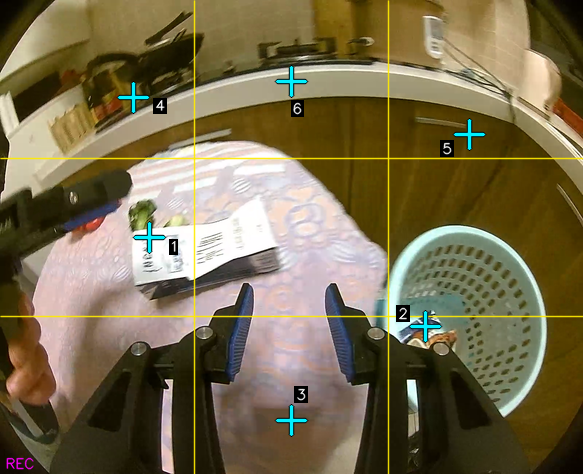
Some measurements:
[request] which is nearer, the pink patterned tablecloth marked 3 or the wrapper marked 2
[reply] The pink patterned tablecloth.
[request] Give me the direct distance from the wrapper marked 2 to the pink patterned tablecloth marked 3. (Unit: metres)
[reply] Approximately 0.350 m.
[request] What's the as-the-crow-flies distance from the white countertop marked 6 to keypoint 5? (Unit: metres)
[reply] Approximately 0.404 m.
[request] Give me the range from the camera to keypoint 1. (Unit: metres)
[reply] Approximately 0.164 m.
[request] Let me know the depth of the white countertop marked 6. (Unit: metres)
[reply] Approximately 0.304 m.
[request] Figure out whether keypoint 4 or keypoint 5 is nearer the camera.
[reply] Keypoint 5.
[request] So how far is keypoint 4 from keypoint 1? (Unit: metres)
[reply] Approximately 1.046 m.
